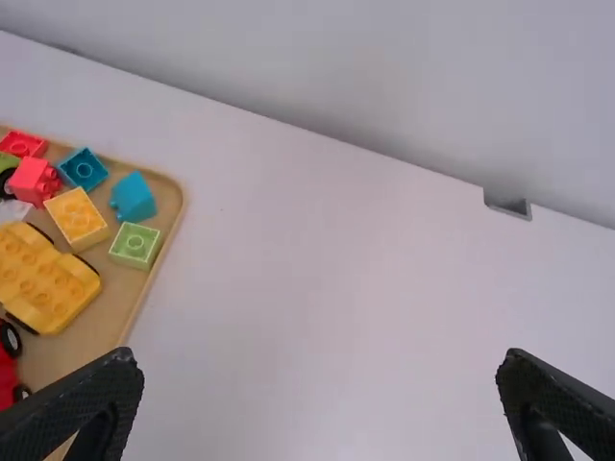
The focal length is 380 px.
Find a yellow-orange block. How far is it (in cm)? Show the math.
Pixel: (78, 219)
Opposite edges: (61, 194), (95, 244)
Span in pixels = sqrt((95 - 61)^2 + (244 - 194)^2) = 60 px
Actual span: about 5.2 cm
Depth = focal length * actual span / span in pixels = 380 * 5.2 / 60 = 32.9 cm
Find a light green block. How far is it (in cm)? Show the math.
Pixel: (135, 245)
Opposite edges: (116, 237), (158, 253)
Span in pixels = sqrt((158 - 116)^2 + (253 - 237)^2) = 45 px
Actual span: about 3.7 cm
Depth = focal length * actual span / span in pixels = 380 * 3.7 / 45 = 31.2 cm
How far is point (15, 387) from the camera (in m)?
0.257
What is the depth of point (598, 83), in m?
0.365
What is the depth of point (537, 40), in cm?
34.4
